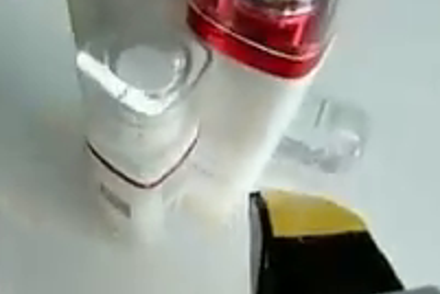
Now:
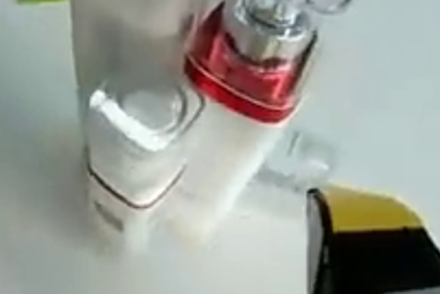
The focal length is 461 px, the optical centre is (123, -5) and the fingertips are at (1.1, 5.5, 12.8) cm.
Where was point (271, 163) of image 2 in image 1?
[296, 134]
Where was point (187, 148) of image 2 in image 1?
[195, 113]
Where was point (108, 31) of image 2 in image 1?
out of view
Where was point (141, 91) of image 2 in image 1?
[137, 47]
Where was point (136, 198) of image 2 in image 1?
[142, 177]
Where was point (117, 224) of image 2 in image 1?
[124, 209]
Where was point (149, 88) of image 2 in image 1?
[147, 44]
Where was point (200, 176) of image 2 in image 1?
[214, 148]
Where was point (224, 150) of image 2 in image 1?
[239, 115]
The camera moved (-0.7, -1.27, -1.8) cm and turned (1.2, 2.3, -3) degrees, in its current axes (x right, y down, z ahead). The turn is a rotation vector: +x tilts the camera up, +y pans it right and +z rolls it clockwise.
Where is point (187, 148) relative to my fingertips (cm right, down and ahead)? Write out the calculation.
In image 1: (195, 113)
Lens distortion: too large to triangulate
Depth: about 13.5 cm
Right of the camera: about 2.0 cm
Down from the camera: about 4.7 cm
Offset = (right, down, depth) - fingertips = (2.0, 4.7, 13.5) - (1.1, 5.5, 12.8) = (0.9, -0.8, 0.7) cm
Between the fingers? maybe
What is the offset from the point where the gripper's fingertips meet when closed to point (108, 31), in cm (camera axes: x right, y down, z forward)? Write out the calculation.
In image 1: out of view, so can't triangulate
Depth: about 15.4 cm
Right of the camera = (x - centre x) * depth / focal length = (108 - 123) * 15.4 / 461 = -0.5 cm
Down from the camera = (y - centre y) * depth / focal length = (31 - (-5)) * 15.4 / 461 = 1.2 cm
Offset = (right, down, depth) - fingertips = (-0.5, 1.2, 15.4) - (1.1, 5.5, 12.8) = (-1.6, -4.3, 2.6) cm
Between the fingers? no
